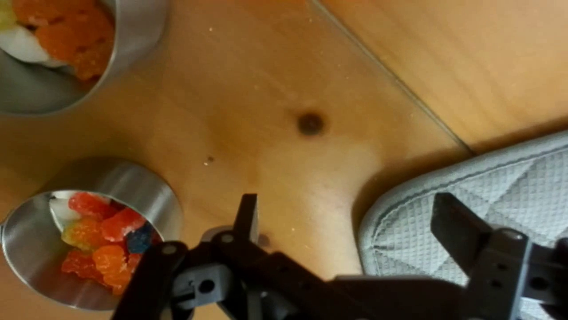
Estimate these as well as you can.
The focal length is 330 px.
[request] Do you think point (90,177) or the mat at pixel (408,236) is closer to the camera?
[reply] point (90,177)
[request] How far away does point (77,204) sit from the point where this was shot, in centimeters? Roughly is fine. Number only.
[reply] 16
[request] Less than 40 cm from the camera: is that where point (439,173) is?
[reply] yes
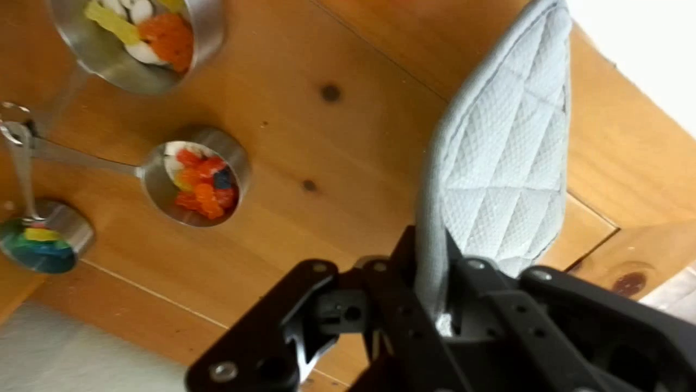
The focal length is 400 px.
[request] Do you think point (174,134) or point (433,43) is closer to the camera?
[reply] point (433,43)
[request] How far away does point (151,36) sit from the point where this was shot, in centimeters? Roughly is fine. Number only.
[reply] 26
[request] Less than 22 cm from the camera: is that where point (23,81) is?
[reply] no
